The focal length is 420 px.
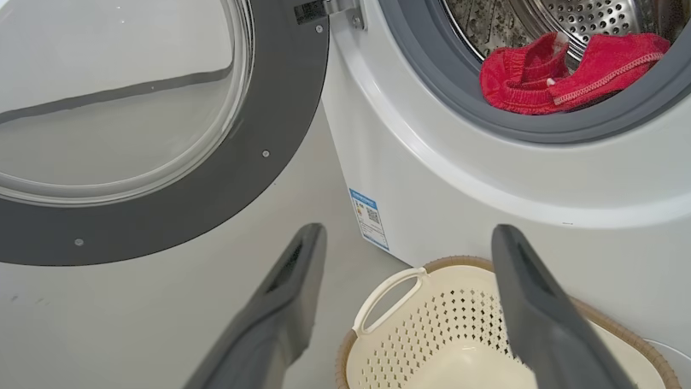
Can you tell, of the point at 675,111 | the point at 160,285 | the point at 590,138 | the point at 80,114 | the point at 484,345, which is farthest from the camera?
the point at 160,285

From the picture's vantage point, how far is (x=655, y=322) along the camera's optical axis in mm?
349

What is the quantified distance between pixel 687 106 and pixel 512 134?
152mm

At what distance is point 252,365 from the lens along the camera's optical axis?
2.71 inches

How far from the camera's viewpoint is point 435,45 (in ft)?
1.424

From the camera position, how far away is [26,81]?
1.180 ft

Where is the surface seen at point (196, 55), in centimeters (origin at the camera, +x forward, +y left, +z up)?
(40.8, 14.3, 13.5)

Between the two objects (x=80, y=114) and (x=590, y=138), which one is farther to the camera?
(x=80, y=114)

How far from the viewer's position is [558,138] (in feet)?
1.133

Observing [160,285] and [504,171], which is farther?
[160,285]

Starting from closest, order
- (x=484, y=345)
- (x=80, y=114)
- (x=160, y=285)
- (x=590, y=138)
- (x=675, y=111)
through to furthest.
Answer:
(x=675, y=111) < (x=590, y=138) < (x=80, y=114) < (x=484, y=345) < (x=160, y=285)

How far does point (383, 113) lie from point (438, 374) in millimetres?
334

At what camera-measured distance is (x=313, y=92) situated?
473 millimetres

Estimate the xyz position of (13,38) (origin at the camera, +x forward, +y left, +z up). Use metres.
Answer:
(0.341, 0.262, 0.124)

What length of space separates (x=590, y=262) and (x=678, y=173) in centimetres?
12.2

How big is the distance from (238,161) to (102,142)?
0.126 m

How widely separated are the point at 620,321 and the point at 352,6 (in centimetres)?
42.5

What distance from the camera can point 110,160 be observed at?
16.62 inches

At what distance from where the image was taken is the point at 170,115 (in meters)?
0.429

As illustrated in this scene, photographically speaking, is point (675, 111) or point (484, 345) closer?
point (675, 111)

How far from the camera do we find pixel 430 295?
0.508 m

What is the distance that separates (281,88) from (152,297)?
1.611 ft

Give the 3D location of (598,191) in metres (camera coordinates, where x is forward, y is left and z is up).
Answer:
(0.343, -0.221, 0.002)
